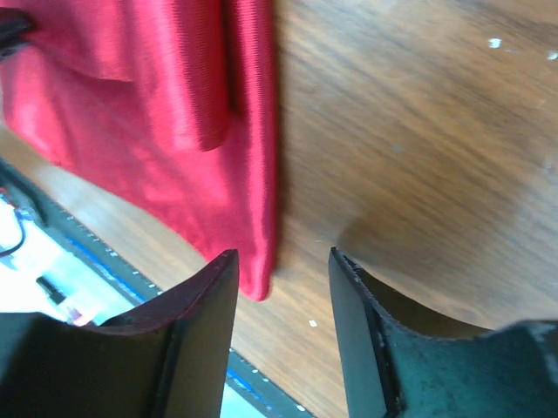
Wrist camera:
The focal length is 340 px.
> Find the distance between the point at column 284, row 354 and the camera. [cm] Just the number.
27.4
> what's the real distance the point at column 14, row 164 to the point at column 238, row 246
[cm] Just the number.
33.2
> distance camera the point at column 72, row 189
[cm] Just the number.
31.1
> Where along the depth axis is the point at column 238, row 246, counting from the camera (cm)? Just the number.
19.2
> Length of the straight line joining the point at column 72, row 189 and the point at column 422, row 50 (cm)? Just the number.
32.2
